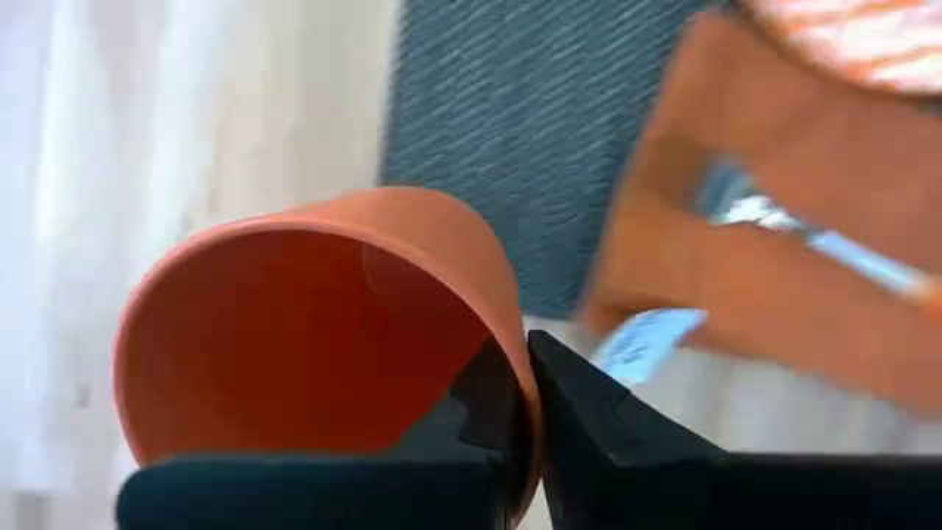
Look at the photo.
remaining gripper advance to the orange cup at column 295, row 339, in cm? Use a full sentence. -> Depth-wise, along the approach, the orange cup at column 295, row 339 lies in front of the fingers by 2.1 centimetres.
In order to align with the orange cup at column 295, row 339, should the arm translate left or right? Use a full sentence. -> Relative to the end effector, the orange cup at column 295, row 339 falls on the left.
